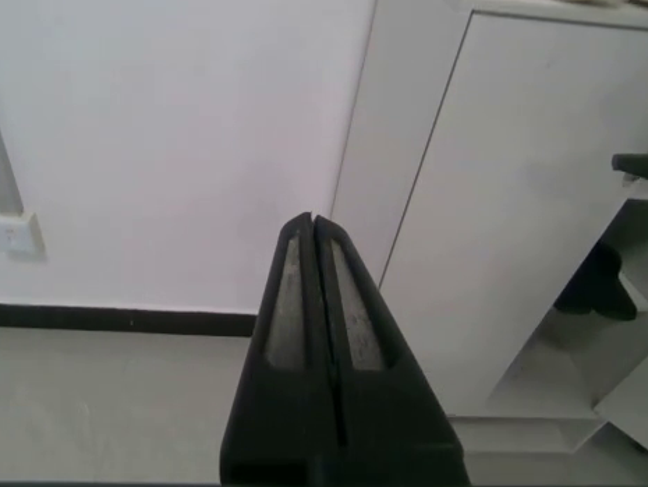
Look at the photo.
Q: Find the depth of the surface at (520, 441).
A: 1070 millimetres
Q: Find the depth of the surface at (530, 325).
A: 751 millimetres
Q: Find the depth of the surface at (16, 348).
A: 982 millimetres
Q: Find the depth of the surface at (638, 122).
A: 540 millimetres
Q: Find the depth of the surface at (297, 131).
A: 823 millimetres
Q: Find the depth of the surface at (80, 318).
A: 1019 millimetres
